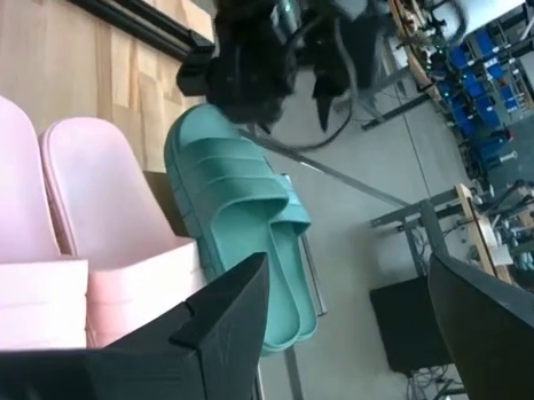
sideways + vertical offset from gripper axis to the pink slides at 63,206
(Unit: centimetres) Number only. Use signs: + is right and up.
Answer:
[-21.0, -4.7]
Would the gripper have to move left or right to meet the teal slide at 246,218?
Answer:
left
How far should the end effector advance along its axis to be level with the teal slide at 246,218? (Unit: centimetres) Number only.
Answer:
29.8
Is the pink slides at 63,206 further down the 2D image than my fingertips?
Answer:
no
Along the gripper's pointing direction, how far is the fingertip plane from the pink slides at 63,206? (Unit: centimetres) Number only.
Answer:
17.0
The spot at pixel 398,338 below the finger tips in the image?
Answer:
yes
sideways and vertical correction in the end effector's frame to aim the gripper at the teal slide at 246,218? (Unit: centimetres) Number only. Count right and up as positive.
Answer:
[-9.8, -11.0]
